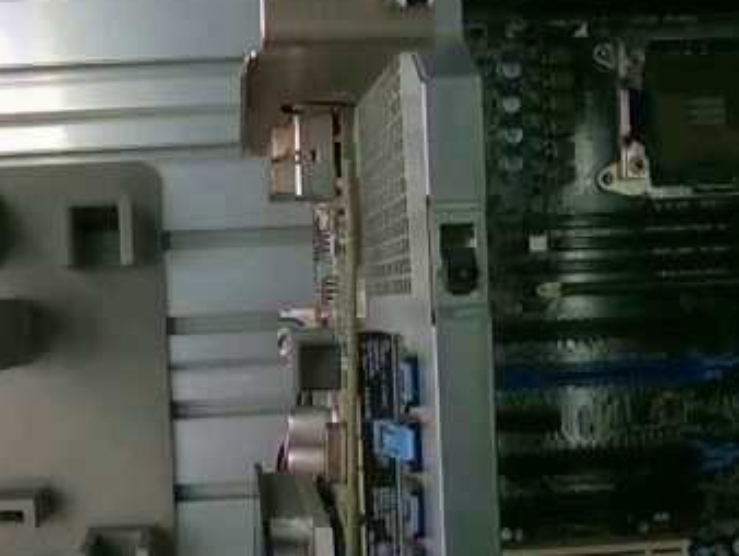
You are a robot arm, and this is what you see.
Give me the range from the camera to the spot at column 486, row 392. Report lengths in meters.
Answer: 0.246
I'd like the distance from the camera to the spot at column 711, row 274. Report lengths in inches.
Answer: 16.5
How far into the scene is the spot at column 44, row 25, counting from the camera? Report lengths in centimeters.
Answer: 39.3
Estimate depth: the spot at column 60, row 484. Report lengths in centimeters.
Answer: 38.3
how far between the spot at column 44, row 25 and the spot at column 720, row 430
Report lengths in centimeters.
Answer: 36.7
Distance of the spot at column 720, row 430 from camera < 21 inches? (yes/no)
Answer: Yes.
